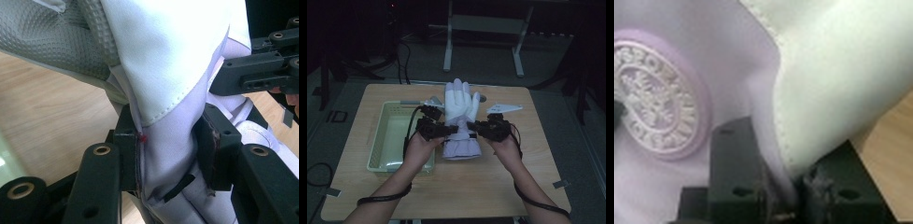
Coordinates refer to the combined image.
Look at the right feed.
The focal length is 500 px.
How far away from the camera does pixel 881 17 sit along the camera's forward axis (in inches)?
3.35

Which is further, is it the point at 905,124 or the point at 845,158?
the point at 905,124

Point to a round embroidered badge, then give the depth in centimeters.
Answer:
(656,94), 10.2 centimeters

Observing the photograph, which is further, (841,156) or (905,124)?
(905,124)

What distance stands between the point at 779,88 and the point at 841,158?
0.017 meters

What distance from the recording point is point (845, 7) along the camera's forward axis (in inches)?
3.46

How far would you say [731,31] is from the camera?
0.094 m

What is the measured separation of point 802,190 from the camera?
9.4 cm

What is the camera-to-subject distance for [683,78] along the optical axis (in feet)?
0.320

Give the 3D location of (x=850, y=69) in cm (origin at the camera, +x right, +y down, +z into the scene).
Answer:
(1.5, -0.7, 8.8)

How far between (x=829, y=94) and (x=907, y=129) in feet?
0.825

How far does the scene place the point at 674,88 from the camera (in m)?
0.099

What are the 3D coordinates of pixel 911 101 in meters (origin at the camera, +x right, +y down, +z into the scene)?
(0.099, -0.006, 0.343)

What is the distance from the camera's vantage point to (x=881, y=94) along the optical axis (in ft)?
0.291

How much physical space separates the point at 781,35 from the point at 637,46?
2.8 centimetres

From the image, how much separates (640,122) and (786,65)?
36mm

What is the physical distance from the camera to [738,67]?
3.79 inches
